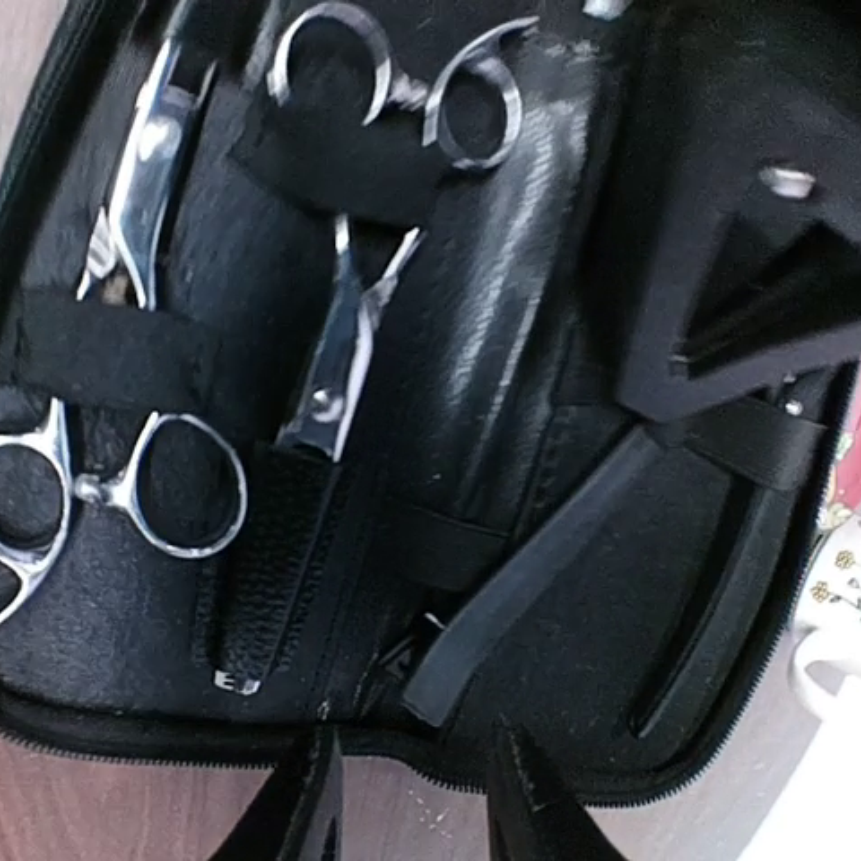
To grasp the black case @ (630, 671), the jaws have to slide right.
Looking through the camera, the black case is about 15.2 cm away.
